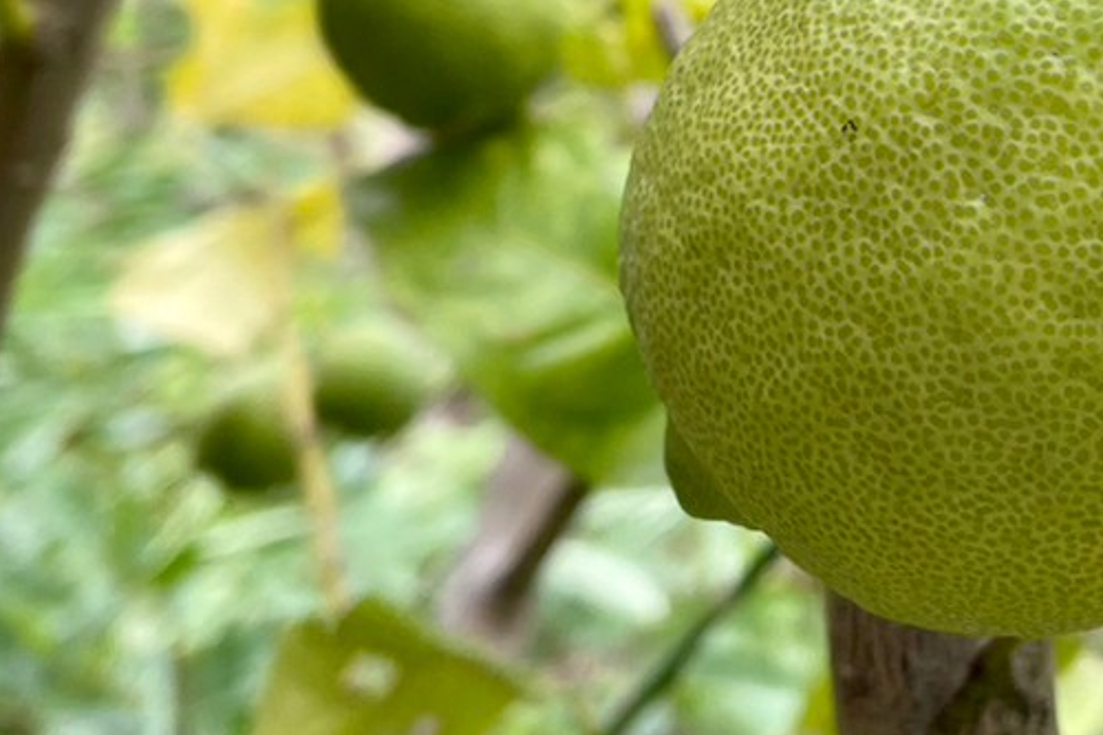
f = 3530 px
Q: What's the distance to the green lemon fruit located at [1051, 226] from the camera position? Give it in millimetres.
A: 317
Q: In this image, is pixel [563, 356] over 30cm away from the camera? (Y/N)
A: Y
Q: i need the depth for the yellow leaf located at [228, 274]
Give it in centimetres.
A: 70.7
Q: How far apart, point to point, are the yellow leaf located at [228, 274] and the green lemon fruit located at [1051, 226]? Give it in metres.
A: 0.418
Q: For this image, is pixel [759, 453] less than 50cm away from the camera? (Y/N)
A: Y
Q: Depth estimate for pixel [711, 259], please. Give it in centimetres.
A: 33.1
